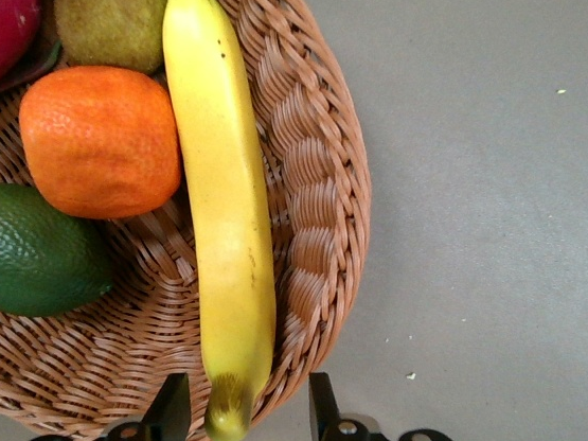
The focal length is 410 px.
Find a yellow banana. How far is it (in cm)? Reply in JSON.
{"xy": [226, 206], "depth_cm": 19.0}
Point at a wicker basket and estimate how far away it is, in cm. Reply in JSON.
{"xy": [326, 206], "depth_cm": 17.9}
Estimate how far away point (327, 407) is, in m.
0.133
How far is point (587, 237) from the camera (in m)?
0.229
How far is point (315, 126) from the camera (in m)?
0.175
